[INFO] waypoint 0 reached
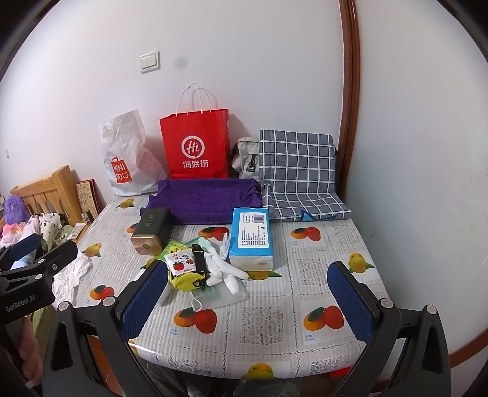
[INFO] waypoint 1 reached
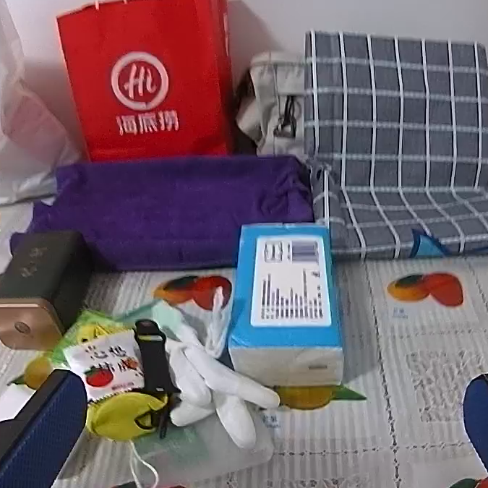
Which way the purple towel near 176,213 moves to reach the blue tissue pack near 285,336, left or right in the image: right.
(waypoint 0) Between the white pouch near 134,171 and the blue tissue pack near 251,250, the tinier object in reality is the blue tissue pack.
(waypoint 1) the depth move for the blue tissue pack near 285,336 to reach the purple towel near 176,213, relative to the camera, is farther
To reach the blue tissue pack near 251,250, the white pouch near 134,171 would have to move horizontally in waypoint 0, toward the right.
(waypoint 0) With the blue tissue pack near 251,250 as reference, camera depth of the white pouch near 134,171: farther.
